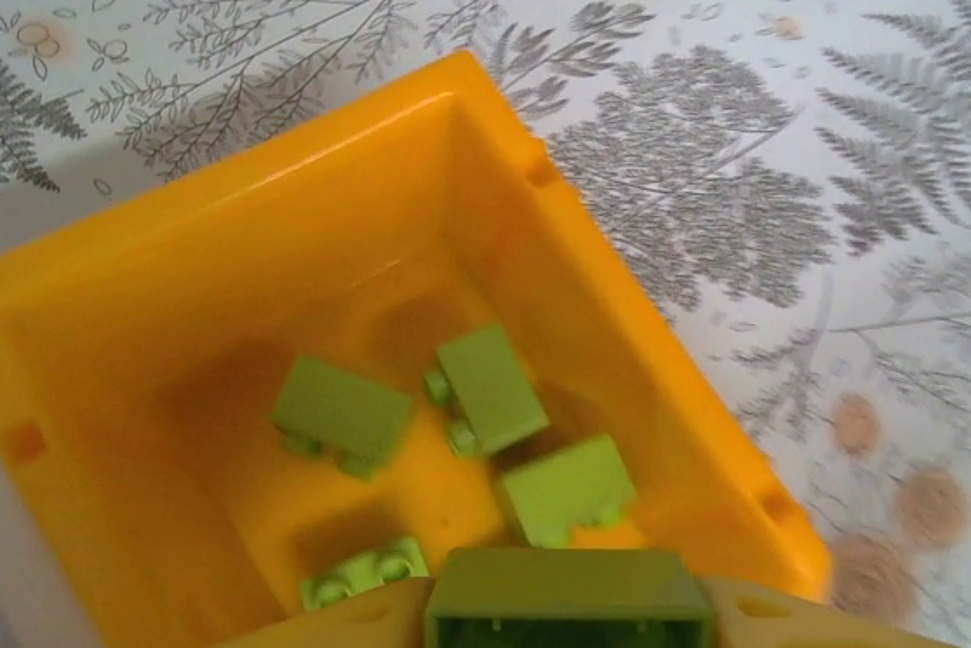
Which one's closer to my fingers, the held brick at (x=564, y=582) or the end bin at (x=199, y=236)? The held brick.
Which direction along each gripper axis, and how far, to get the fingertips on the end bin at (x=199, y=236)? 0.073 m to the left, 0.035 m up and 0.064 m forward.
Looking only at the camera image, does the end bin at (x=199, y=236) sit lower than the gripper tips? No.
